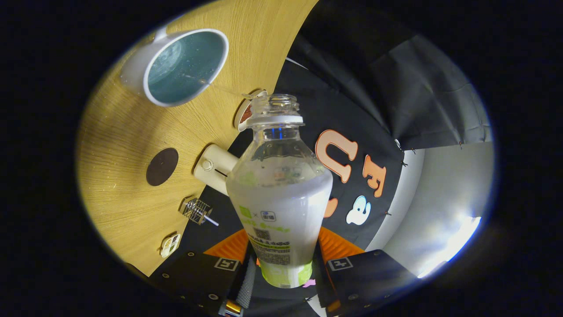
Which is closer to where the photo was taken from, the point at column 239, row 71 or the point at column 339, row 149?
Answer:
the point at column 239, row 71
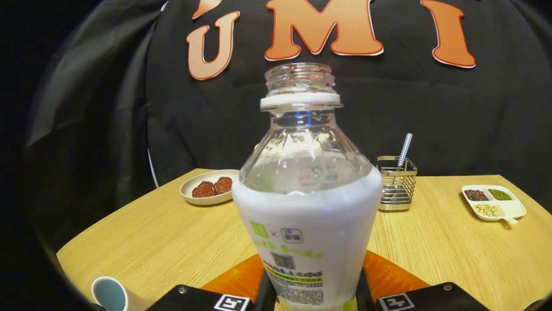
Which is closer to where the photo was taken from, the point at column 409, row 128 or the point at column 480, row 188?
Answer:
the point at column 480, row 188
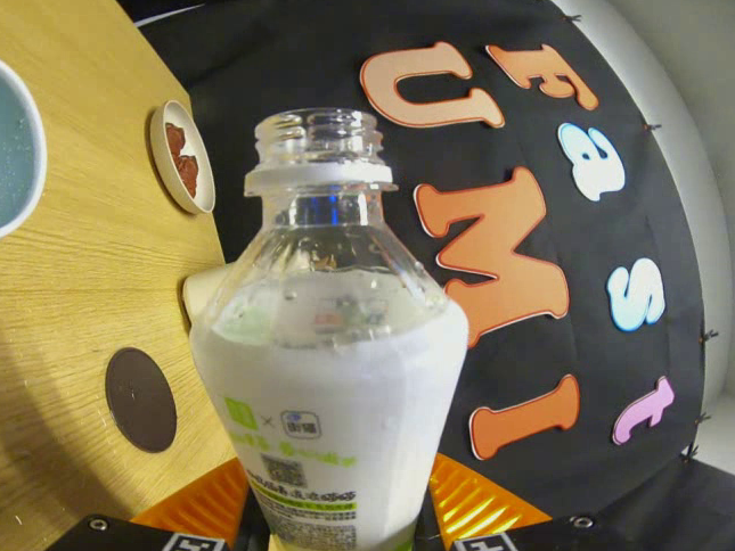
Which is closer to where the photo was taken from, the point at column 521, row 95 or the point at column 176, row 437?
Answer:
the point at column 176, row 437
